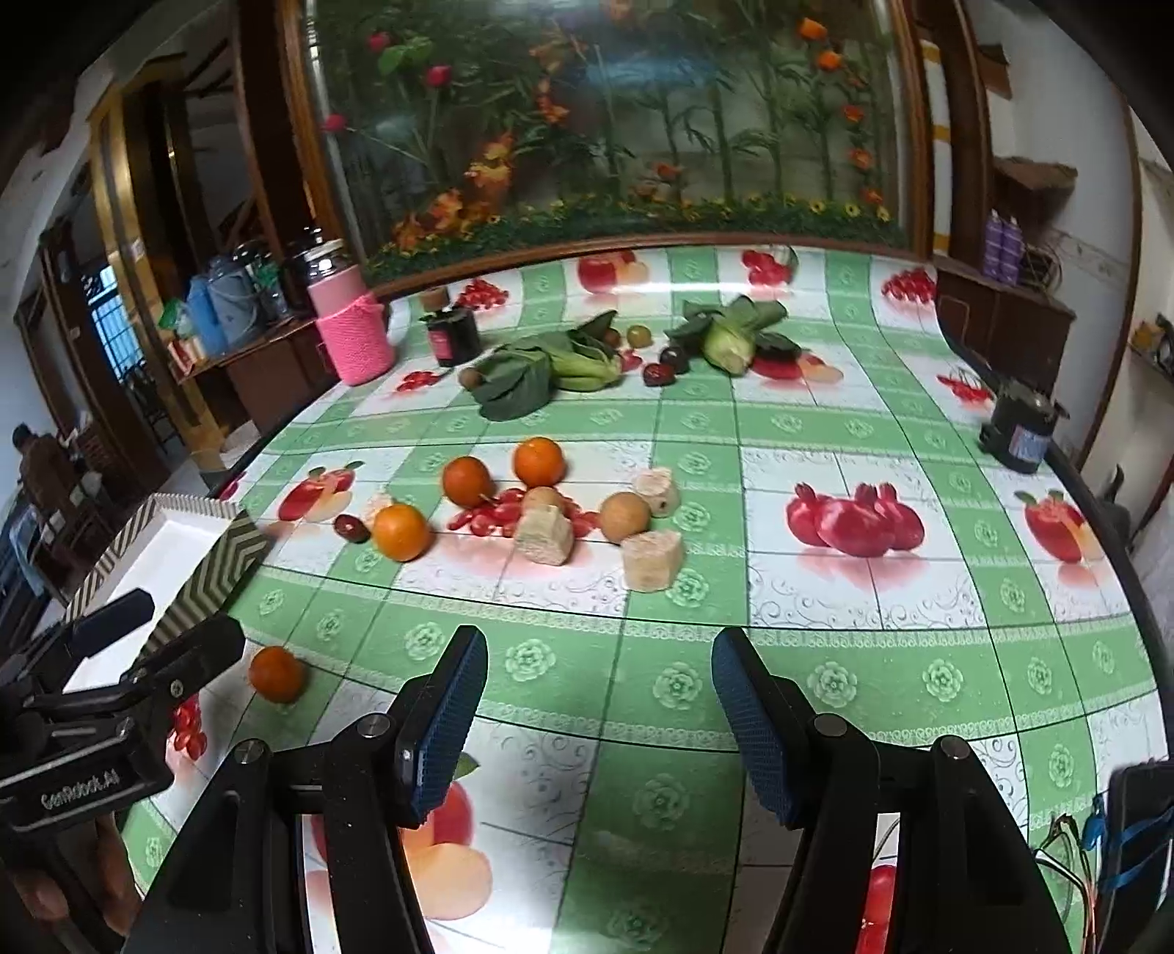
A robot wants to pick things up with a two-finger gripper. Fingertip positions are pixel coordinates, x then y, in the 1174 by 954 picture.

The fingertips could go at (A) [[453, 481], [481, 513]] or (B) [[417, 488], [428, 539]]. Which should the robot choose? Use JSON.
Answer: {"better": "A", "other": "misses"}

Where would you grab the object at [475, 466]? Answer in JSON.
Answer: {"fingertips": [[431, 489], [512, 503]]}

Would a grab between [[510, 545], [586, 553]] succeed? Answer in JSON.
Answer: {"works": true}

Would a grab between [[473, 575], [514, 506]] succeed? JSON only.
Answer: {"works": false, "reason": "misses"}

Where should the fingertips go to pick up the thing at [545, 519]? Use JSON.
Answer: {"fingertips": [[505, 564], [588, 531]]}

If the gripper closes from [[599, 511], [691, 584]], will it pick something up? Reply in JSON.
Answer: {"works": true}

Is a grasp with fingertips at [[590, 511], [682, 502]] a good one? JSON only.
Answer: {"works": false, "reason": "slips"}

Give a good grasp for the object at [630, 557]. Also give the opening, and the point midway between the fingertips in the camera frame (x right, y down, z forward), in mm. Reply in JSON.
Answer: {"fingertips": [[593, 574], [677, 525]], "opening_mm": 53, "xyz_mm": [24, 14, 230]}

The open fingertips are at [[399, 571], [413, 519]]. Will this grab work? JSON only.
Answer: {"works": true}

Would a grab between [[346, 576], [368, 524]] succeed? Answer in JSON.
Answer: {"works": false, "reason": "misses"}

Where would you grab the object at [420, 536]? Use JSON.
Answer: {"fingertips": [[362, 543], [458, 542]]}

